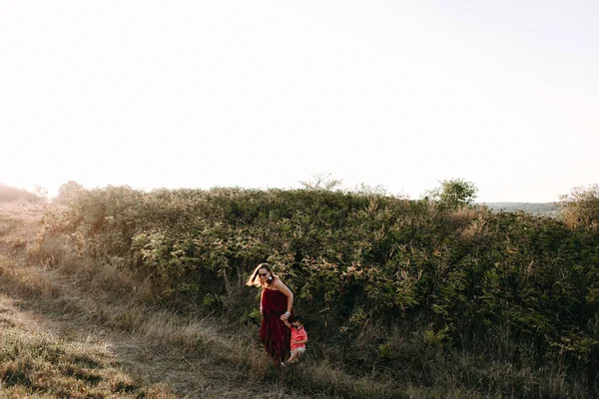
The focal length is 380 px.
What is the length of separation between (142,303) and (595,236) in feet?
35.8

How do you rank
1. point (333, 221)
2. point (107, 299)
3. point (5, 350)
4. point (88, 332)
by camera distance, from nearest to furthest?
1. point (5, 350)
2. point (88, 332)
3. point (107, 299)
4. point (333, 221)

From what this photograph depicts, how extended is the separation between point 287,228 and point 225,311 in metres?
2.85

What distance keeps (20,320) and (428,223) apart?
31.3 ft

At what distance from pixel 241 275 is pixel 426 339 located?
4.28m

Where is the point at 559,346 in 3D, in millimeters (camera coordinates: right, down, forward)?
(4423, 2504, 6480)

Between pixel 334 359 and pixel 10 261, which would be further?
pixel 10 261

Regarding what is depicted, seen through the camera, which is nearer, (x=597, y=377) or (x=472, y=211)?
(x=597, y=377)

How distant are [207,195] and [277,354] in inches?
344

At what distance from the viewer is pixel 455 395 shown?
18.3ft

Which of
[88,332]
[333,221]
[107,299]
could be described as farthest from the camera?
[333,221]

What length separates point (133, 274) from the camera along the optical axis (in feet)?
32.5

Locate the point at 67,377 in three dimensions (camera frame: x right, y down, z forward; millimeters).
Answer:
(-3238, 2486, 5316)

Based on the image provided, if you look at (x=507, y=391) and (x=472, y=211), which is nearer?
(x=507, y=391)

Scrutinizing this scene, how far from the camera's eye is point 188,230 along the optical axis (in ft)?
35.7

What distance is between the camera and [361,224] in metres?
10.3

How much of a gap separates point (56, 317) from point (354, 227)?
721 centimetres

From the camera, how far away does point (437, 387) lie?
588 centimetres

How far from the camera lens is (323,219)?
1110 cm

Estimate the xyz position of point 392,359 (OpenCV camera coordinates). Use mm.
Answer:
(1622, 2784, 6621)

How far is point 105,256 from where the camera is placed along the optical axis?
36.6ft

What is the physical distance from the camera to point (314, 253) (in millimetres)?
8969

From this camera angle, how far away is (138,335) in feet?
23.8
